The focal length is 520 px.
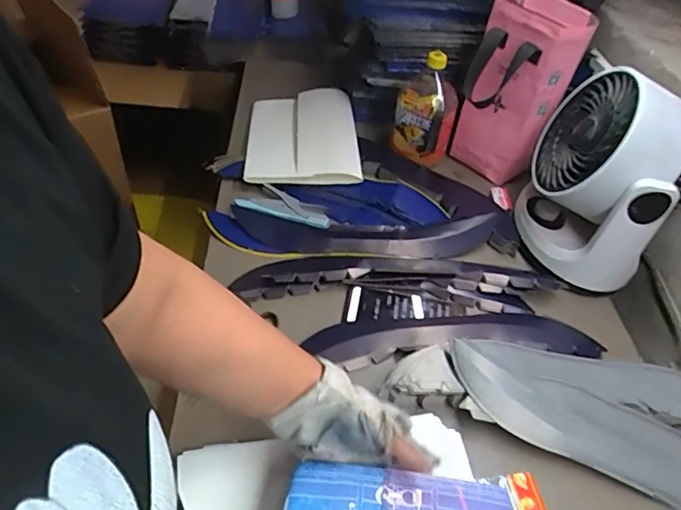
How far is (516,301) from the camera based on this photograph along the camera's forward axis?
2.475 feet

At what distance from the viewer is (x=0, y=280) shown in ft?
0.540

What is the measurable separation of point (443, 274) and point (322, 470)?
36.8cm

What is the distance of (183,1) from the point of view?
2219mm

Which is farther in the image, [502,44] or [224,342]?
[502,44]

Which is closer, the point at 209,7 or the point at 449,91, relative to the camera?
the point at 449,91

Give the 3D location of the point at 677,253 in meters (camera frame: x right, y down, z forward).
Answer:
(0.515, -0.002, 0.798)

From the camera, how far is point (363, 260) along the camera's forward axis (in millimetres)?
766

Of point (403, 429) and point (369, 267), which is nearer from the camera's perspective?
point (403, 429)

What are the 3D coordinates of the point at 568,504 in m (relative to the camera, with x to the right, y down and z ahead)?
(0.250, 0.274, 0.573)

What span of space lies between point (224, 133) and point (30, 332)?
169.2 centimetres

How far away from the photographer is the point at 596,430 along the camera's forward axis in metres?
0.595

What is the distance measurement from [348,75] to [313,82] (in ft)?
0.329

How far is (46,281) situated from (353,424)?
14.12 inches

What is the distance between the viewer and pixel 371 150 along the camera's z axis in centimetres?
93.1

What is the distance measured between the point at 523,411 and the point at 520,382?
0.113 ft

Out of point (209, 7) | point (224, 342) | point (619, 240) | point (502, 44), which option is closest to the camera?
point (224, 342)

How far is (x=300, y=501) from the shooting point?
46.9 cm

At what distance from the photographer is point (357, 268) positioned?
0.747 meters

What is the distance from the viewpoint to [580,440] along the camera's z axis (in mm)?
588

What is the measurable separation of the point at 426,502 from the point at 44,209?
0.412 metres

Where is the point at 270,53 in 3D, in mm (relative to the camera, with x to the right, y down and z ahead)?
(-181, -525, 1355)

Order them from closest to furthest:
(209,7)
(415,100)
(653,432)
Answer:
(653,432), (415,100), (209,7)
